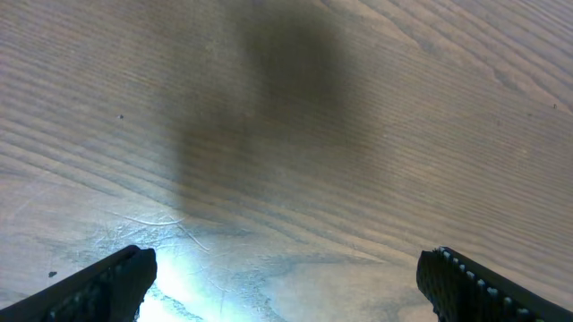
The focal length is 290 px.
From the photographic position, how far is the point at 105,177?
18.8 centimetres

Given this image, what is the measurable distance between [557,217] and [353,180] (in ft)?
0.692

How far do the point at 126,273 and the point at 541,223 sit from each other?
13.23 inches

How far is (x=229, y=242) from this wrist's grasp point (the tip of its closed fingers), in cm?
11.8

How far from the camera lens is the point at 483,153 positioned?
25.6 centimetres

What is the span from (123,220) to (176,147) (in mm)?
59

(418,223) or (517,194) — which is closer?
(418,223)

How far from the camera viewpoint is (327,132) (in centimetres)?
22.4

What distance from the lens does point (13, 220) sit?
0.176m

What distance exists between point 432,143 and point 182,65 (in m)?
0.208

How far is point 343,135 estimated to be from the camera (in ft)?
0.745

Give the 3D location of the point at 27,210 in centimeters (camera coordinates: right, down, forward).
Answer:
(-16.1, 3.0, 17.8)

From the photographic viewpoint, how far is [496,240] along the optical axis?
25.4 centimetres

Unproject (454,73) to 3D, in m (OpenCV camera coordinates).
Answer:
(0.146, -0.077, 0.254)

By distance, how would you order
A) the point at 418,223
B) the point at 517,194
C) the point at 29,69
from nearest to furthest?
the point at 29,69
the point at 418,223
the point at 517,194

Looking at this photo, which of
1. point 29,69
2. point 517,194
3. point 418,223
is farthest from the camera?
point 517,194

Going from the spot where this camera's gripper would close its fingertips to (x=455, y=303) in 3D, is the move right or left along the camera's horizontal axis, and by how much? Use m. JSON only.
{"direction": "right", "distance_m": 0.047}

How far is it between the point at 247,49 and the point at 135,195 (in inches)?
5.08

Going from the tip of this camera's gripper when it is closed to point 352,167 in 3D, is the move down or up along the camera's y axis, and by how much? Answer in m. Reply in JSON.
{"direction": "up", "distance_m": 0.029}

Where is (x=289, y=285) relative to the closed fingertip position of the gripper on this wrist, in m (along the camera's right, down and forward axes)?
(0.002, 0.057, 0.116)

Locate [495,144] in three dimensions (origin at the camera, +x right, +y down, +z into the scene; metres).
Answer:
(0.187, -0.015, 0.260)

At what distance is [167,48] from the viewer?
0.202m

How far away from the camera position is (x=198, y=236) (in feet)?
0.653

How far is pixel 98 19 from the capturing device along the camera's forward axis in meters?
0.193

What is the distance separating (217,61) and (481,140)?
0.234 meters

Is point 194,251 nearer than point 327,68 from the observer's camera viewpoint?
Yes

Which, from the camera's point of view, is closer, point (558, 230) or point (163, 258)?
point (163, 258)
